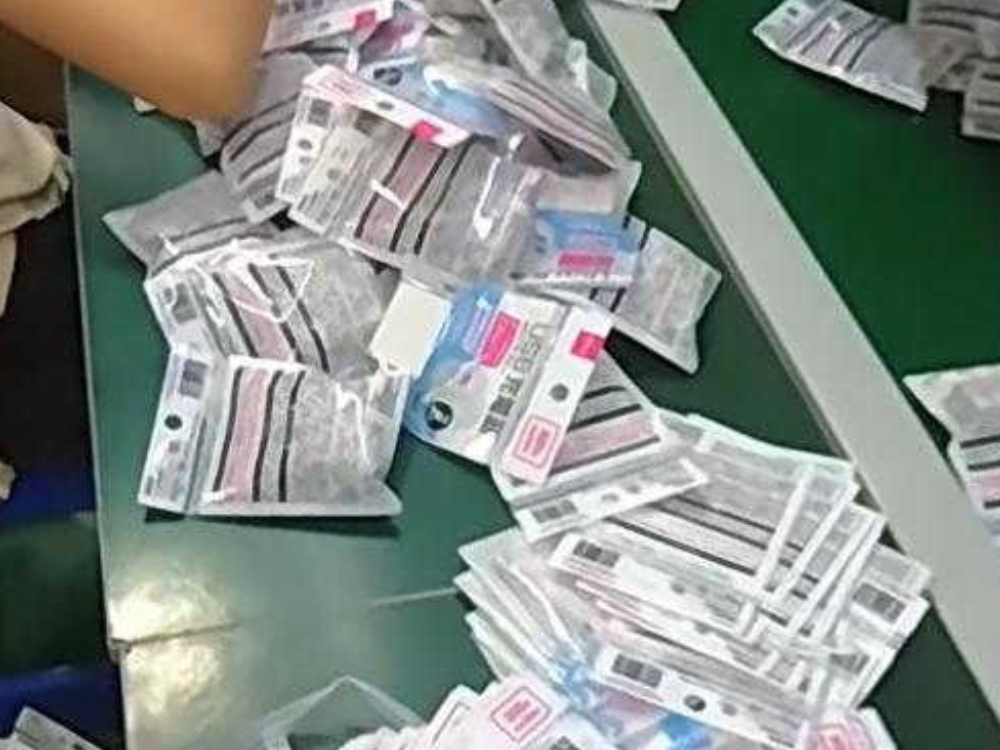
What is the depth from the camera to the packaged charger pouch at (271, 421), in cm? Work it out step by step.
Edge pixels: (153, 423), (397, 446)
Real span across the view: about 13.2 cm
Apparent span = sqrt((397 - 153)^2 + (446 - 423)^2) = 245 px
Focal length: about 1220 px
Depth = focal length * real span / apparent span = 1220 * 13.2 / 245 = 65.7 cm
